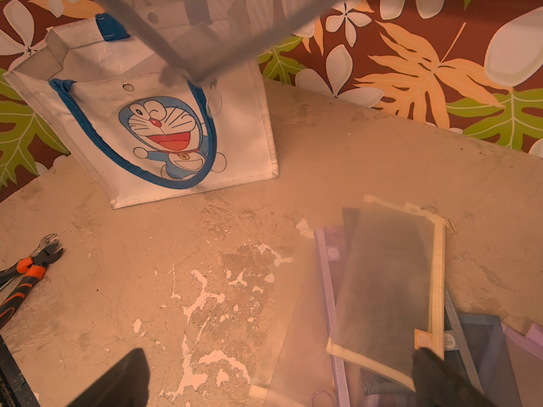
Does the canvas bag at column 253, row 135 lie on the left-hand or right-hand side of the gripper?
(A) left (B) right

(A)

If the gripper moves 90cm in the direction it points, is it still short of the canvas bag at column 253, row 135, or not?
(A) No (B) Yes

(A)

